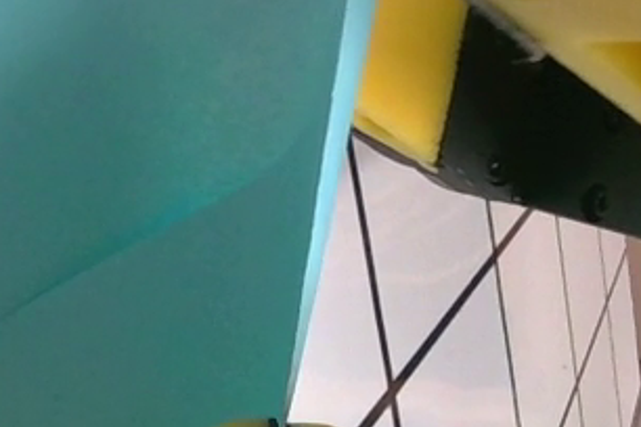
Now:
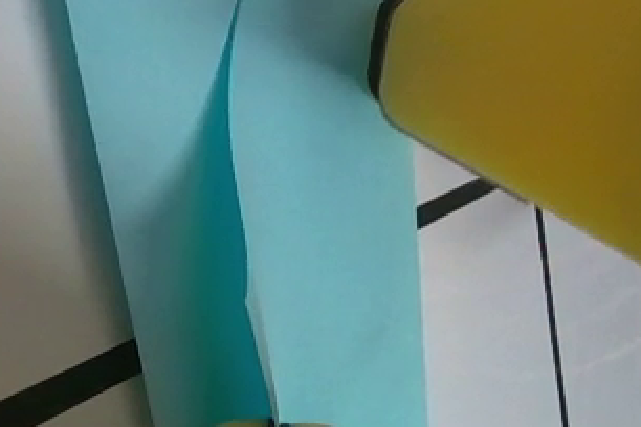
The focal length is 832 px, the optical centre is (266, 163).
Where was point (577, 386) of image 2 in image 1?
[378, 223]
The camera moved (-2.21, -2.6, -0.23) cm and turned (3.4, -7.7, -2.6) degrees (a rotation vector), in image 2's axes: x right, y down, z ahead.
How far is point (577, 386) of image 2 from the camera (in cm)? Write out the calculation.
In image 1: (378, 223)
Lens distortion: small
Corrected for the turn = (378, 223) rotated by (-3.4, 7.7, 2.6) degrees = (492, 283)
Disparity in y = 283 - 386 = -103 px
Pixels from centre = 283 - 163 = 120 px
Depth = (focal length × move down - pixels from centre × move ahead) / disparity = (832 × (-2.6) - 120 × (-0.23)) / (-103) = (-2163.2 - (-27.6)) / (-103) = -2135.6 / (-103) = 20.7 cm
